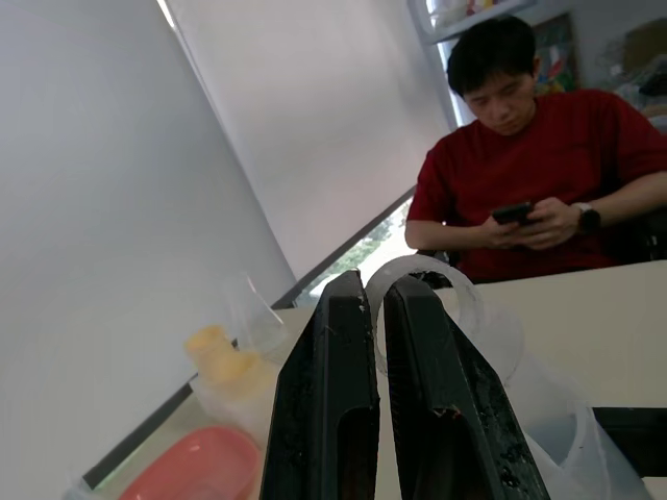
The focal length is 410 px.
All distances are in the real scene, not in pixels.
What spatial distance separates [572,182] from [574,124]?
127mm

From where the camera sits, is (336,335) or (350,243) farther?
(350,243)

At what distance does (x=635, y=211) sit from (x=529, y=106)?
0.30 m

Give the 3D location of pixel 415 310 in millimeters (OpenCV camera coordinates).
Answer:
(15, 11, 76)

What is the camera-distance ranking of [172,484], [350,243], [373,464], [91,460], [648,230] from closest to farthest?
[373,464] → [172,484] → [91,460] → [648,230] → [350,243]

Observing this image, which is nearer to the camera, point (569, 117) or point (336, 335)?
point (336, 335)

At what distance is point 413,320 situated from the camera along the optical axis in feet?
0.24

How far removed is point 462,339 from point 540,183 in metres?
0.95

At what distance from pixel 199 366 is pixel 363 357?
1.517 feet

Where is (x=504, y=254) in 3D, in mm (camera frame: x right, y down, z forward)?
(396, 8, 941)

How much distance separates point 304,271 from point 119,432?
555 mm

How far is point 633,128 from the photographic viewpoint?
0.84 metres

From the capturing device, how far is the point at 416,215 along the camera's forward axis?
3.602 ft

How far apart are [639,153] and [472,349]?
39.50 inches

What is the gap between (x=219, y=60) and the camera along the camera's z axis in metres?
0.92

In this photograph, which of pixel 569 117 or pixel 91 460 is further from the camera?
pixel 569 117

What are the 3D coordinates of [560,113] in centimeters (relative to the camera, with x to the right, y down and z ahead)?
(50.0, -30.4, 89.1)

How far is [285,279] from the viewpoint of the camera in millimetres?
1001

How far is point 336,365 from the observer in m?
0.06

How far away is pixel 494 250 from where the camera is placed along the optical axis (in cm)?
95.8

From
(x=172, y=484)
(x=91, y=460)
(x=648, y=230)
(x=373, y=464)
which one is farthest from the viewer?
(x=648, y=230)

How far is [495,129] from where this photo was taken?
0.93 metres

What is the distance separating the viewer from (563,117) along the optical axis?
0.89m
